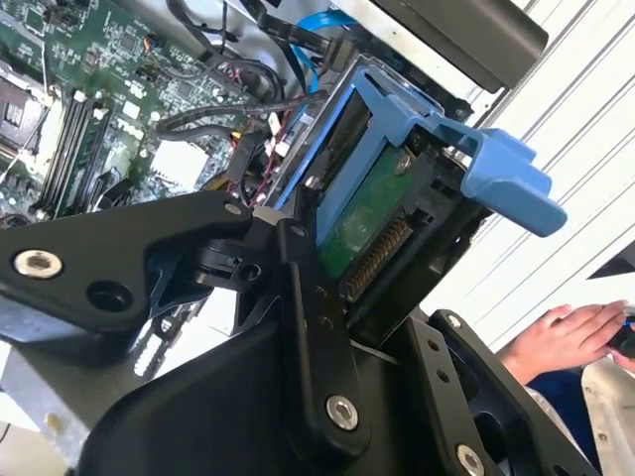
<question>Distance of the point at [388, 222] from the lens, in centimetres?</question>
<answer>9.7</answer>
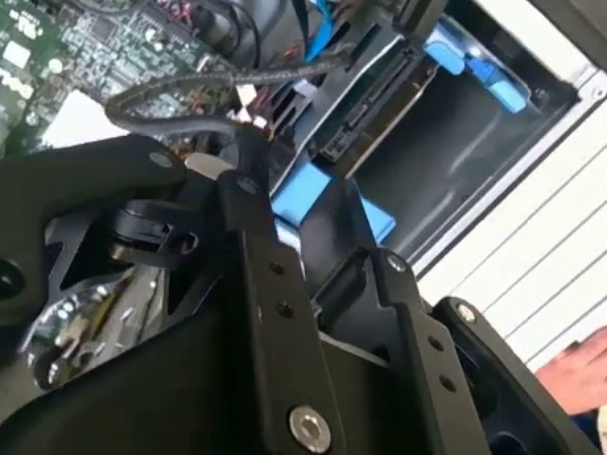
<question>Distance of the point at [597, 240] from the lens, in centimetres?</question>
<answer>43.8</answer>
